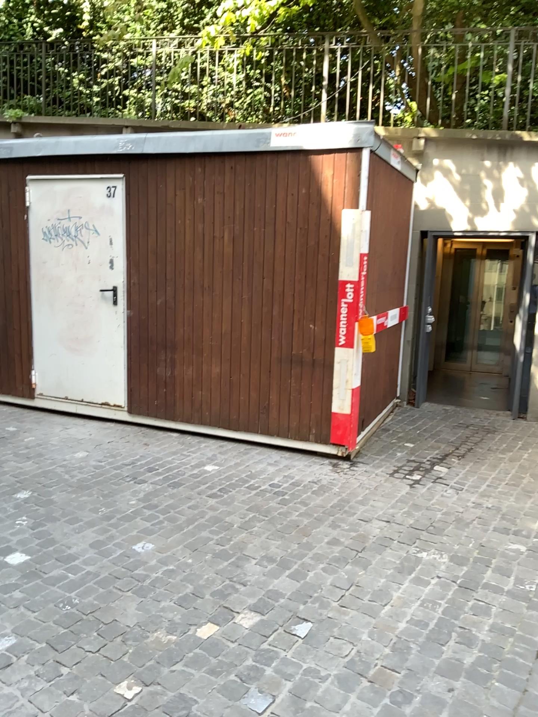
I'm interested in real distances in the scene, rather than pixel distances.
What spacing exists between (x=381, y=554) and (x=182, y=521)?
1.14 metres

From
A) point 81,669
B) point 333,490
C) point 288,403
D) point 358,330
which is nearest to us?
point 81,669

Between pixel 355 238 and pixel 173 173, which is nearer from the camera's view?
pixel 355 238

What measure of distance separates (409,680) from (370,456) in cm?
255

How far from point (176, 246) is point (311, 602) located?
312 cm

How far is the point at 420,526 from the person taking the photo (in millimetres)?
3496

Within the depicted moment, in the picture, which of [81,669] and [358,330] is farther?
[358,330]

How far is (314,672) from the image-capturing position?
2.23 metres

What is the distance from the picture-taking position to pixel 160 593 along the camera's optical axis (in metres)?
2.72

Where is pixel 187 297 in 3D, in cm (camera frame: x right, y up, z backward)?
(-68, 49, -491)

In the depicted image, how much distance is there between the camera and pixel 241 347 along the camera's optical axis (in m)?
4.80

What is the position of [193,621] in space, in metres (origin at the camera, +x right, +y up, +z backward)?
(-0.32, -1.12, -2.52)

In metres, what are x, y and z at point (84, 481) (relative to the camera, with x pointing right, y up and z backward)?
(-1.24, -0.83, -3.97)

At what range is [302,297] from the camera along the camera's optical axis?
14.9 feet

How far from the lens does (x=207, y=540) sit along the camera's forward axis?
3230 mm

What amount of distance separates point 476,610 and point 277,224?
2.97m

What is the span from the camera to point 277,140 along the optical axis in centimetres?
443

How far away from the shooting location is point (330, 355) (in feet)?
14.8

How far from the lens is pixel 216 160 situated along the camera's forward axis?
4680 millimetres

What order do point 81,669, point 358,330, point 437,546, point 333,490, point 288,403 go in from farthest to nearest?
point 288,403 > point 358,330 > point 333,490 > point 437,546 > point 81,669

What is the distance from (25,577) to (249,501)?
4.62 ft

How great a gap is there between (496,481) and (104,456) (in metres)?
2.86

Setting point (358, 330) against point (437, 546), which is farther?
point (358, 330)
